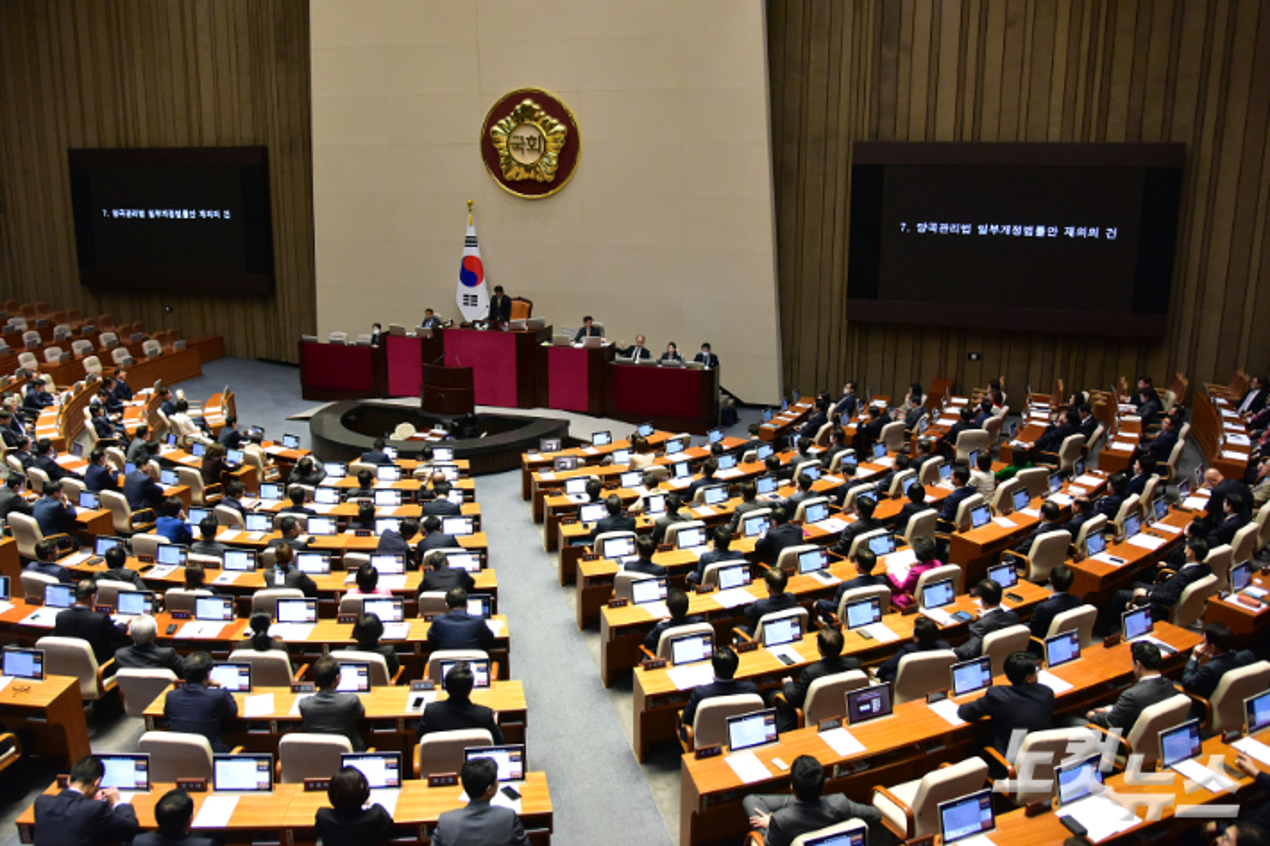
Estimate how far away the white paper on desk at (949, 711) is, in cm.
571.1
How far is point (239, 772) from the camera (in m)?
4.887
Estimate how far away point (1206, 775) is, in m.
4.996
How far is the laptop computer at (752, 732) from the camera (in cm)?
534.4
